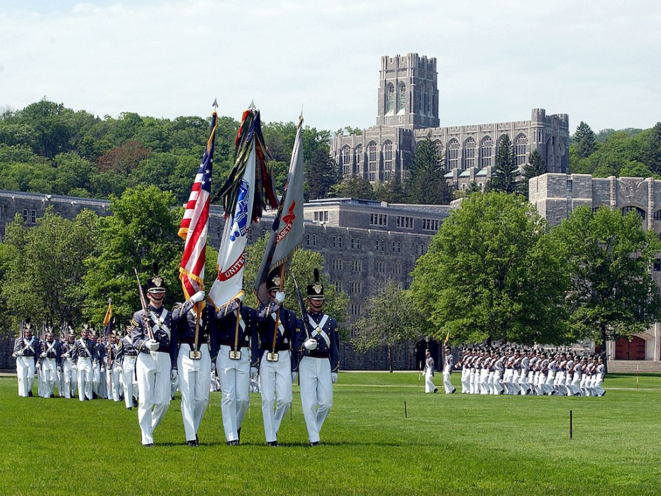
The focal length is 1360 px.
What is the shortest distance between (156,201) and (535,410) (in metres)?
41.4

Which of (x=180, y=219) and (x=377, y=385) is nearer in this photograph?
(x=377, y=385)

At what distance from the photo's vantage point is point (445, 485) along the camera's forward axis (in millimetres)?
17141

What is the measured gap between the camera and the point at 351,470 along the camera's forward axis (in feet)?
60.3

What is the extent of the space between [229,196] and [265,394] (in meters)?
4.26

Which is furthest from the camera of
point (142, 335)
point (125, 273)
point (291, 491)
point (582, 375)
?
point (125, 273)

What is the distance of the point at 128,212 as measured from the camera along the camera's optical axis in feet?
243

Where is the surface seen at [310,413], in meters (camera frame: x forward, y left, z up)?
(21.97, 0.31, -2.67)

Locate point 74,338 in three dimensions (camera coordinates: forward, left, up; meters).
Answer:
(45.03, 8.48, -2.98)

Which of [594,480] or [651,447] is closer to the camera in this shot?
[594,480]

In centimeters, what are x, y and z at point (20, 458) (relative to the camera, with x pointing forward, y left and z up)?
(1895, 431, -293)

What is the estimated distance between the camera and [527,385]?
56473 millimetres

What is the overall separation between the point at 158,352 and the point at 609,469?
7.22 meters

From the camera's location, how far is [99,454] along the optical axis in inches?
776

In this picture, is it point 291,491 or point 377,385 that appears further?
point 377,385

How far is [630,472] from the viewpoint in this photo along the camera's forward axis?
19.2 m

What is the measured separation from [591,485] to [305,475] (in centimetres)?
369

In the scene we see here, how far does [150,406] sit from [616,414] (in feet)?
57.8

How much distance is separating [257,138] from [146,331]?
489cm

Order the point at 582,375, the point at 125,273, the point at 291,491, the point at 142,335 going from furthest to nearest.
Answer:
the point at 125,273 → the point at 582,375 → the point at 142,335 → the point at 291,491

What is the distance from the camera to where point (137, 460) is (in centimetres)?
1897

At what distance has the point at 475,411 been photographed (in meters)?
35.1

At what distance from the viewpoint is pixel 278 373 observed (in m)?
22.5
